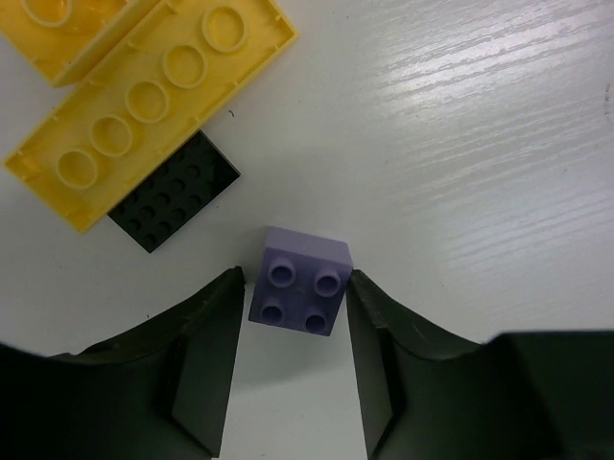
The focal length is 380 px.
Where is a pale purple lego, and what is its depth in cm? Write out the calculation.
Position in the image: (300, 281)
Edge pixels: (291, 329), (312, 236)
Span in the image = sqrt((312 - 291)**2 + (329 - 236)**2) = 95 px
True span ~ 3.5 cm
Depth = focal length * true span / span in the image = 380 * 3.5 / 95 = 14.0 cm
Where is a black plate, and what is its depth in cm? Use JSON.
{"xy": [173, 201], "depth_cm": 13.7}
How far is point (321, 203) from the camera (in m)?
0.14
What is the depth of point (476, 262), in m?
0.15
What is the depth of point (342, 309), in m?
0.16
